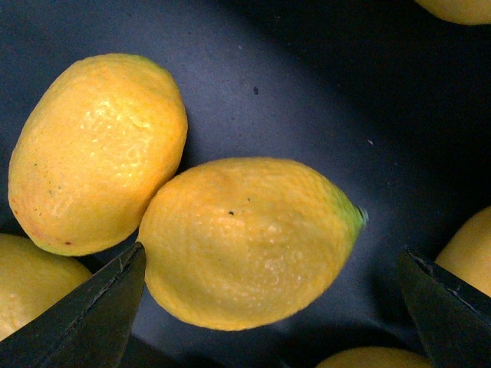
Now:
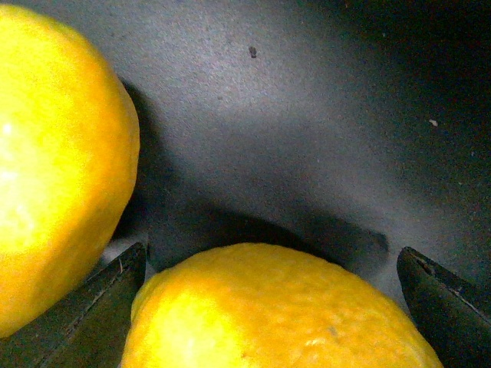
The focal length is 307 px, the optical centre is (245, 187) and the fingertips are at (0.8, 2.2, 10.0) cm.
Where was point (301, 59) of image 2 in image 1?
[286, 96]
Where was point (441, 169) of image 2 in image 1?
[377, 173]
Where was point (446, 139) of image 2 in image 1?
[379, 154]
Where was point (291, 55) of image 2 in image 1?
[280, 94]
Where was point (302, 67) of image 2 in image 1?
[287, 102]
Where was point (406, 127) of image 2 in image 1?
[354, 144]
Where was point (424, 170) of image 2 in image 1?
[366, 173]
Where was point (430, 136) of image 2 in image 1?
[368, 151]
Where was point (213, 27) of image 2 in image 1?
[231, 73]
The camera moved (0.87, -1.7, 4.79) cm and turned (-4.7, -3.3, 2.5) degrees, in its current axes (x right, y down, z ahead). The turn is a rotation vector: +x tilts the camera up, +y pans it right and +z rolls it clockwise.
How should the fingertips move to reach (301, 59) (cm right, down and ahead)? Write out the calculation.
In image 1: (286, 96)
Lens distortion: small
Without the rotation = (286, 96) rotated by (4.7, 3.3, -2.5) degrees = (301, 65)
Disparity in y = 65 - 59 = 6 px, too small to triangulate
Depth ≈ 9.4 cm
Right of the camera = (x - centre x) · depth / focal length = (301 - 245) · 9.4 / 307 = 1.7 cm
Down from the camera = (y - centre y) · depth / focal length = (59 - 187) · 9.4 / 307 = -3.9 cm
From the fingertips = (right, down, depth) - fingertips = (1.7, -3.9, 9.4) - (0.8, 2.2, 10.0) = (0.9, -6.1, -0.6) cm
Between the fingers? no
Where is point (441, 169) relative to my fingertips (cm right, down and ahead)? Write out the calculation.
In image 1: (377, 173)
Lens distortion: small
Without the rotation = (377, 173) rotated by (4.7, 3.3, -2.5) degrees = (398, 141)
Disparity in x = 398 - 441 = -43 px
Pixels from centre = 398 - 245 = 153 px
Depth = (focal length · move right - pixels from centre · move ahead) / disparity = (307 · 0.87 - 153 · 4.79) / (-43) = (267.09 - 732.87) / (-43) = -465.78 / (-43) = 10.8 cm
Right of the camera = (x - centre x) · depth / focal length = (441 - 245) · 10.8 / 307 = 6.9 cm
Down from the camera = (y - centre y) · depth / focal length = (169 - 187) · 10.8 / 307 = -0.6 cm
From the fingertips = (right, down, depth) - fingertips = (6.9, -0.6, 10.8) - (0.8, 2.2, 10.0) = (6.1, -2.8, 0.8) cm
Between the fingers? no
